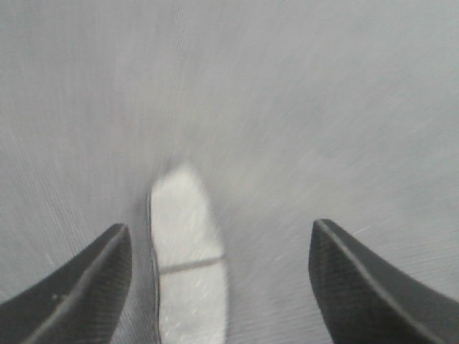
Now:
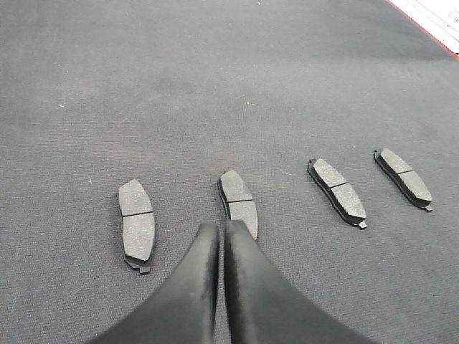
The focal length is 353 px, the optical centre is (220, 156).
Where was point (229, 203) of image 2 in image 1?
[163, 275]
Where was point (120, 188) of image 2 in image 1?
out of view
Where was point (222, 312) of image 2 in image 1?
out of view
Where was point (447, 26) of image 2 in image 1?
out of view
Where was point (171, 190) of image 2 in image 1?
[26, 229]
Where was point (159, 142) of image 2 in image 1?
[17, 88]
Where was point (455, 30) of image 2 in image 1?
out of view
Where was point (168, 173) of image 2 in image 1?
[27, 178]
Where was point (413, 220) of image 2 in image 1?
out of view
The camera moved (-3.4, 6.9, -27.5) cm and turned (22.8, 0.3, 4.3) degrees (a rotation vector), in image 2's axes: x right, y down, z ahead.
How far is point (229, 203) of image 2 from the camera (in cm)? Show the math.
In image 1: (163, 275)
Lens distortion: small
With the camera's turn undone = (163, 275) rotated by (-22.8, -0.3, -4.3) degrees = (163, 473)
Disparity in y = 473 - 203 = 270 px
Pixels from centre = 473 - 156 = 317 px
Depth = (focal length × move down - pixels from centre × move ahead) / disparity = (353 × 6.9 - 317 × (-27.5)) / 270 = (2435.7 - (-8717.5)) / 270 = 11153.2 / 270 = 41.3 cm
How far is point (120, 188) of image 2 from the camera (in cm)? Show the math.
In image 1: out of view, so can't triangulate
Depth ≈ 39.6 cm
